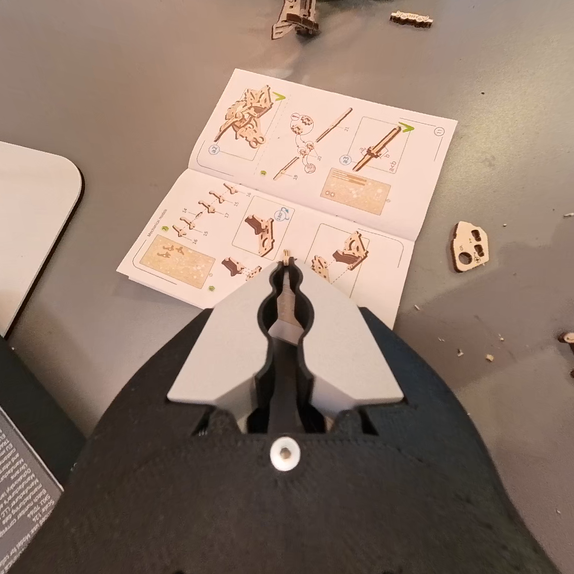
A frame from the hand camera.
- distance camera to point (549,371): 133 mm
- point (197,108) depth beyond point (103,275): 27 mm
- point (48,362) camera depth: 148 mm
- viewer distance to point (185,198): 167 mm
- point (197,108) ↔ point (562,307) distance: 277 mm
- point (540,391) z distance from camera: 131 mm
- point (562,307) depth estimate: 140 mm
